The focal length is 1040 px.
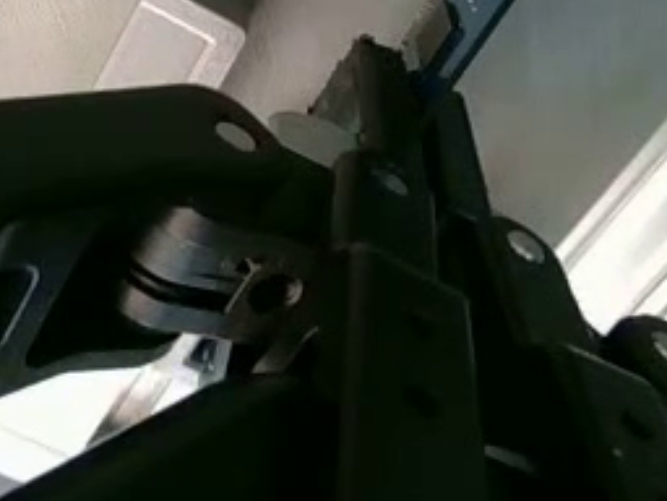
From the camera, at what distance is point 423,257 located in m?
0.111

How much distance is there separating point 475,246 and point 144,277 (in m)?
0.040

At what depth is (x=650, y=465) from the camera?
90 millimetres

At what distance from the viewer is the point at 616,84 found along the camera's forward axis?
179mm

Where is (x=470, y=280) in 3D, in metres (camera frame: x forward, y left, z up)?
(0.121, -0.016, -0.003)

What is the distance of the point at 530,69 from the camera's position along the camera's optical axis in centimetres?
17.7

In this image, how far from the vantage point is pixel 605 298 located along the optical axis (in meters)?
0.211

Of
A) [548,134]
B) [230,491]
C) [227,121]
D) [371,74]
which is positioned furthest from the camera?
[548,134]

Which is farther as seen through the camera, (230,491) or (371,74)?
(371,74)

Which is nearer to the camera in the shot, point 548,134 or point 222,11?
point 222,11

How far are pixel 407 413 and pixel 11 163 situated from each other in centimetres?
4.2

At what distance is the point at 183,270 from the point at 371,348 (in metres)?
0.030

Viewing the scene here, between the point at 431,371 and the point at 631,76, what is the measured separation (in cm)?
10.6

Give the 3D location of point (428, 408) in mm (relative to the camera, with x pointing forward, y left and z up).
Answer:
(85, -8, -13)

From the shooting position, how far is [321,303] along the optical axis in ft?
0.323

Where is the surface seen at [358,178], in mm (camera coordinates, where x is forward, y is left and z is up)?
(117, -3, 8)

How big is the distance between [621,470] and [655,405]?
14mm

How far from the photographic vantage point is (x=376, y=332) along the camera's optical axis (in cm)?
9.0

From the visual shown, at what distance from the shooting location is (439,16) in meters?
0.152

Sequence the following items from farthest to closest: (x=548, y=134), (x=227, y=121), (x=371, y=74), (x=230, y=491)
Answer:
(x=548, y=134)
(x=371, y=74)
(x=227, y=121)
(x=230, y=491)

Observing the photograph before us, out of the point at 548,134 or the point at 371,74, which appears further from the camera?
the point at 548,134

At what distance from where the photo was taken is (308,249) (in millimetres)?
113

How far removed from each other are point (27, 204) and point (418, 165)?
2.17 inches
